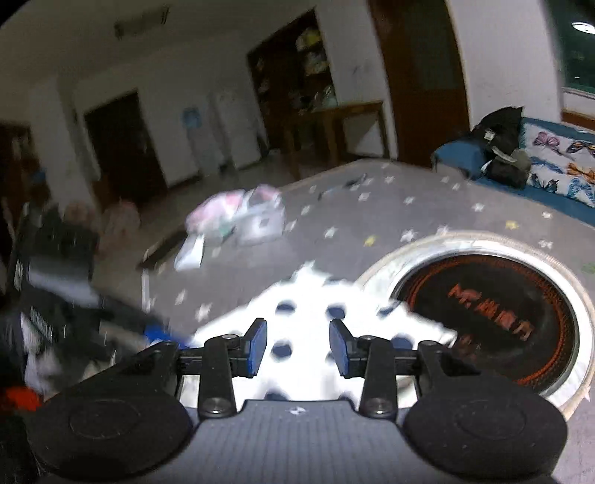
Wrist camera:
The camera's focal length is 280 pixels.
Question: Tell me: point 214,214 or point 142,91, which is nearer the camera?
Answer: Point 214,214

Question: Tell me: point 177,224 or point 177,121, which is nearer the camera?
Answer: Point 177,224

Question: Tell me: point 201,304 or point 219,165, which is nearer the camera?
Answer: Point 201,304

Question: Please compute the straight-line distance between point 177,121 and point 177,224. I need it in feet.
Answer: 7.8 feet

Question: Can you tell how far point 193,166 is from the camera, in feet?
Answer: 14.4 feet

